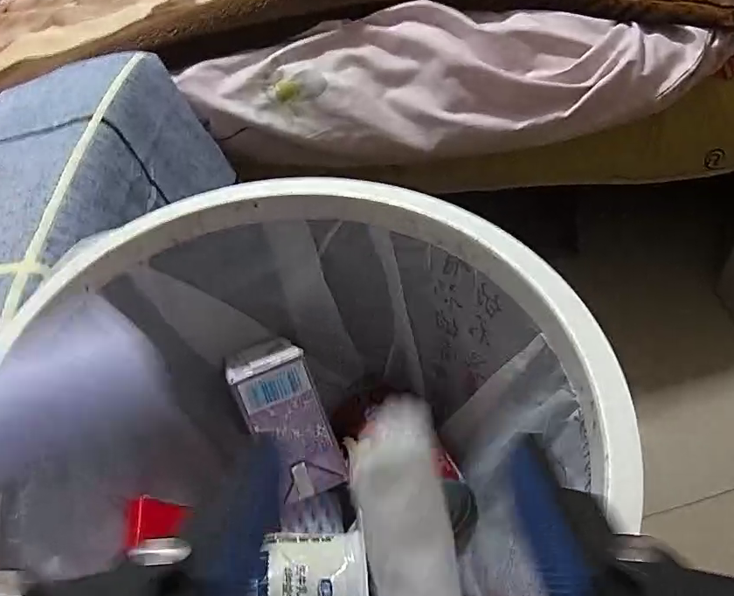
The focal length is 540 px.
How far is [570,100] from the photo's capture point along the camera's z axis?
504 millimetres

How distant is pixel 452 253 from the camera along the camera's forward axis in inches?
8.30

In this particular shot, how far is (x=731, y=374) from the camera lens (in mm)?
687

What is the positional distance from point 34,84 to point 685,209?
1.092m

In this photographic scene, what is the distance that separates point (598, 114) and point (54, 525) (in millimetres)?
579

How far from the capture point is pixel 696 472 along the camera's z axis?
59.8 centimetres

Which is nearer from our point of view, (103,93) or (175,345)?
(175,345)

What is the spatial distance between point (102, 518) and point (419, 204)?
0.627ft

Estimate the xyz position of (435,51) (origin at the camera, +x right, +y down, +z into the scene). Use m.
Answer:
(0.068, -0.254, 0.509)

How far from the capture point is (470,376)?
242 millimetres

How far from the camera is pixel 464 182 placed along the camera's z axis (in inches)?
23.88

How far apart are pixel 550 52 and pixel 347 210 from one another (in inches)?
16.40

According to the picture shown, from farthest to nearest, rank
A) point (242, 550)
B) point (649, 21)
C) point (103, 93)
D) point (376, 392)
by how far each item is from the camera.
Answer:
point (649, 21), point (103, 93), point (376, 392), point (242, 550)

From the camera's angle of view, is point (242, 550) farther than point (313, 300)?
No

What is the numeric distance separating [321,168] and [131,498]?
0.415 m

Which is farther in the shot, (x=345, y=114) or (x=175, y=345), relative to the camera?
(x=345, y=114)

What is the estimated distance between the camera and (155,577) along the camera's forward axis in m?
0.066

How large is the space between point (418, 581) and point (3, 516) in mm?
160

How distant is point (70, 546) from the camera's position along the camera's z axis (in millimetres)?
178

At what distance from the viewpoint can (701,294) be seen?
795 millimetres

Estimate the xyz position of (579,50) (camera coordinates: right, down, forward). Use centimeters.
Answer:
(22.8, -27.2, 51.0)

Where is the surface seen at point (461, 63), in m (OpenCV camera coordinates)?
(0.094, -0.238, 0.503)

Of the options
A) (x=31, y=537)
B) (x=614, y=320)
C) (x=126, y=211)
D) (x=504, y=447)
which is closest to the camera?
(x=31, y=537)
